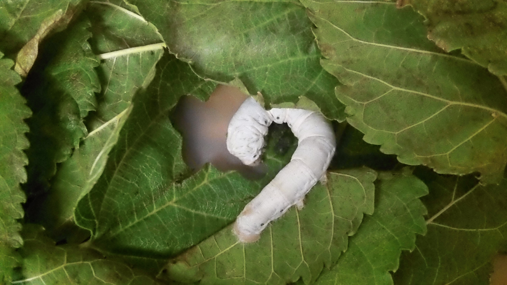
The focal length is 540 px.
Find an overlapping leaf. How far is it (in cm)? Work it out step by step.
Position in the image: (285, 239)
Opposite edges: (160, 277), (372, 199)
Apparent span = √((372 - 160)² + (277 - 199)²) = 226 px
Actual span ≈ 6.1 cm
Distance from the camera = focal length · actual span / apparent span = 540 · 6.1 / 226 = 14.6 cm
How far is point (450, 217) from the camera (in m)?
0.146
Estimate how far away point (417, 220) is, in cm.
14.1
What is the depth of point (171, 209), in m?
0.150
